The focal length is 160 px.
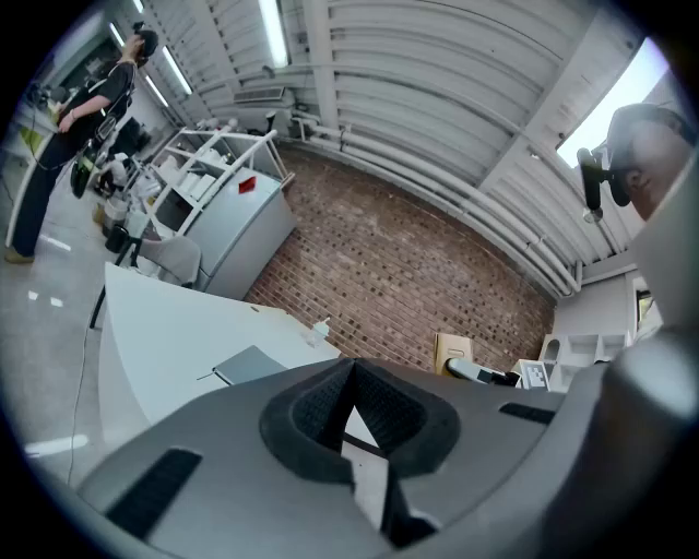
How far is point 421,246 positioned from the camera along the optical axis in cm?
163.4

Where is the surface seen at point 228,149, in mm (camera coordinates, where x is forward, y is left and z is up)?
(1511, 1582, 1646)

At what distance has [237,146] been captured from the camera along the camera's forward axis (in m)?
1.435

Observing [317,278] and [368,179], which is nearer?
[317,278]

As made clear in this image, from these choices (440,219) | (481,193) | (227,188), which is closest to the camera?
(227,188)

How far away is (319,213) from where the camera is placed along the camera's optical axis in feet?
5.697

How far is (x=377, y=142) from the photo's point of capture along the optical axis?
141.6cm

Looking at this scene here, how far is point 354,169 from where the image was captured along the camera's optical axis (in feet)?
6.241

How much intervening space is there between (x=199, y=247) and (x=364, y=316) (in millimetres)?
1482

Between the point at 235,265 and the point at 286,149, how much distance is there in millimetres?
2065

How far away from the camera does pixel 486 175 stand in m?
1.227

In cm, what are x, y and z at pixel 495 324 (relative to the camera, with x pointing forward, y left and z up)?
(142.3, -154.9, -52.2)

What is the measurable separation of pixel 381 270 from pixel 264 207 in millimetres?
1147

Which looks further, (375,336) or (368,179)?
(368,179)

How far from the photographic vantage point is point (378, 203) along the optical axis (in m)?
1.765

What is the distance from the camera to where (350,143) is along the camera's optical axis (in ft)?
5.396

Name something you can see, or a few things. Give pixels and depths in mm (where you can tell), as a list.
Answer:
- person (66, 121)
- cardboard box (453, 353): 276 mm

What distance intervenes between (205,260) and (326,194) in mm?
1402
